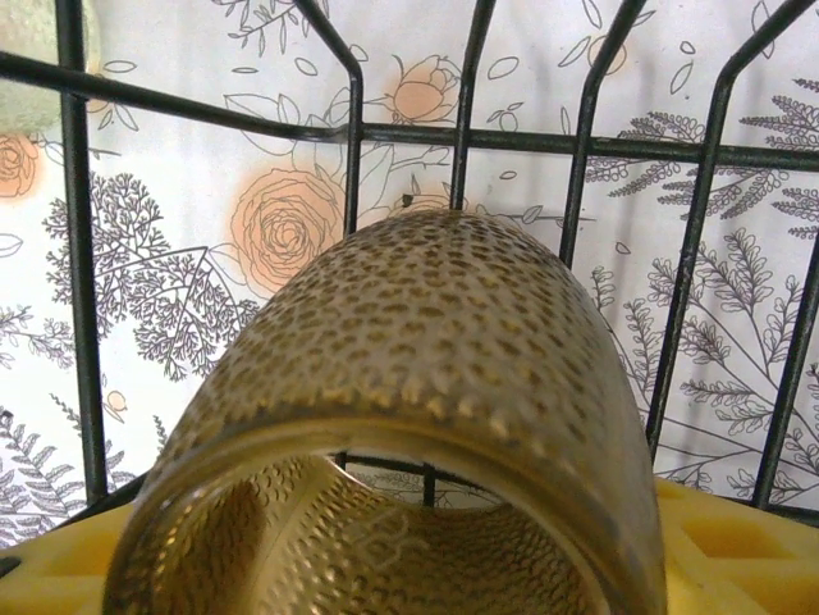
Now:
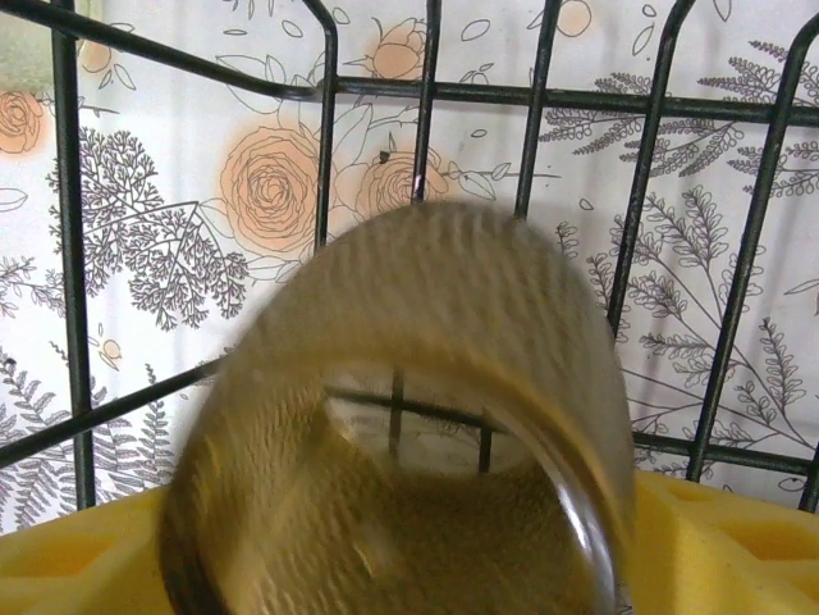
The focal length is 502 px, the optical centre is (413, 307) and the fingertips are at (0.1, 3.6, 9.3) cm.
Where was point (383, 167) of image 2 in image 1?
[406, 210]
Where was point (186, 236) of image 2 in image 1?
[195, 283]
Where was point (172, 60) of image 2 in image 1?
[181, 111]
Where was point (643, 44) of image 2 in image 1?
[681, 82]
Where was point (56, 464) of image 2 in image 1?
[58, 520]
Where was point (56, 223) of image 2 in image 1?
[55, 270]
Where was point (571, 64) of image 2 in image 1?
[605, 103]
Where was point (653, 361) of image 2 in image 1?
[694, 409]
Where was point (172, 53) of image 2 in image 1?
[180, 103]
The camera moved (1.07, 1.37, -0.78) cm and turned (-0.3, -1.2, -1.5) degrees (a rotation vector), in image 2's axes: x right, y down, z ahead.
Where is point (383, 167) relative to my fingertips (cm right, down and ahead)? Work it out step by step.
In image 1: (406, 210)
Lens distortion: small
Corrected for the turn = (406, 210) rotated by (0.3, 1.2, 1.5) degrees = (419, 207)
Disparity in y = 207 − 167 = 40 px
Pixels from centre = 207 − 307 = -100 px
Depth = (focal length × move down − pixels from centre × move ahead) ÷ disparity = (502 × 1.37 − (-100) × (-0.78)) ÷ 40 = (687.74 − 78) ÷ 40 = 609.74 ÷ 40 = 15.2 cm
Right of the camera = (x − centre x) × depth ÷ focal length = (383 − 413) × 15.2 ÷ 502 = -0.9 cm
Down from the camera = (y − centre y) × depth ÷ focal length = (167 − 307) × 15.2 ÷ 502 = -4.2 cm
Offset = (right, down, depth) − fingertips = (-0.9, -4.2, 15.2) − (0.1, 3.6, 9.3) = (-1.0, -7.8, 5.9) cm
Is that point where the fingertips would close? no
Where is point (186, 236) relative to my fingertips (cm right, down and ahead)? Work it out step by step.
In image 1: (195, 283)
Lens distortion: small
Corrected for the turn = (195, 283) rotated by (0.3, 1.2, 1.5) degrees = (208, 275)
Disparity in y = 275 − 236 = 39 px
Pixels from centre = 275 − 307 = -32 px
Depth = (focal length × move down − pixels from centre × move ahead) ÷ disparity = (502 × 1.37 − (-32) × (-0.78)) ÷ 39 = (687.74 − 24.96) ÷ 39 = 662.78 ÷ 39 = 17.0 cm
Right of the camera = (x − centre x) × depth ÷ focal length = (186 − 413) × 17.0 ÷ 502 = -7.7 cm
Down from the camera = (y − centre y) × depth ÷ focal length = (236 − 307) × 17.0 ÷ 502 = -2.4 cm
Offset = (right, down, depth) − fingertips = (-7.7, -2.4, 17.0) − (0.1, 3.6, 9.3) = (-7.8, -6.0, 7.7) cm
Is that point where the fingertips would close? no
